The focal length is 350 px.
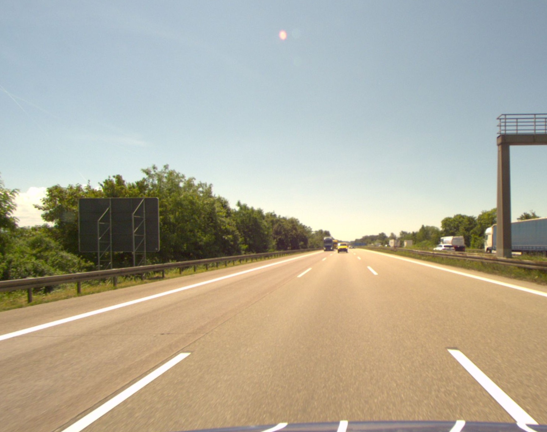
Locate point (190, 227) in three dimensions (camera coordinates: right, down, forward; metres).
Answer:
(-6.82, 1.23, 32.75)

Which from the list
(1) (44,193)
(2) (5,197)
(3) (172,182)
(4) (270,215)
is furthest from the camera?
(4) (270,215)

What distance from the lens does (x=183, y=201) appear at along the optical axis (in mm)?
32500

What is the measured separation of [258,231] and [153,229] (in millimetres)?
32800

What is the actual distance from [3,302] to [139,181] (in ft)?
57.9

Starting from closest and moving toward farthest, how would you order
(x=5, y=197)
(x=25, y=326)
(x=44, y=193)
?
1. (x=25, y=326)
2. (x=5, y=197)
3. (x=44, y=193)

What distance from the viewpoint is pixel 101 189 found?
32085 millimetres

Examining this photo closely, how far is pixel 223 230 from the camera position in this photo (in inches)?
1665

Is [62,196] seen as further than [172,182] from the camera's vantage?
No

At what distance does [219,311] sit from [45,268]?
11.4 metres

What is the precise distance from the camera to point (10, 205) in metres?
19.1

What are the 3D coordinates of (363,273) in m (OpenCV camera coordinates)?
(4.90, 3.09, 17.76)

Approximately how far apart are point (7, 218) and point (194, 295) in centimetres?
1111

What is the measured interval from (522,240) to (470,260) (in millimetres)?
21769

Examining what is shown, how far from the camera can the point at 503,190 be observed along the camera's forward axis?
15.7 m

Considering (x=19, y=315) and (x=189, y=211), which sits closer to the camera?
(x=19, y=315)

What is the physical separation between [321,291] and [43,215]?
22.2 metres

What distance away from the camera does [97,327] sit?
8306 mm

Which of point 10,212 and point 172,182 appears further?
point 172,182

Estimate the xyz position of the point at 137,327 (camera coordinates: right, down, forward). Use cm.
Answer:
(-280, 243, 800)

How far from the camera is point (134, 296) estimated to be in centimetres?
1341

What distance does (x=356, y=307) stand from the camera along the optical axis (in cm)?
854

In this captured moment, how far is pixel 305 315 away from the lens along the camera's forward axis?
26.3ft
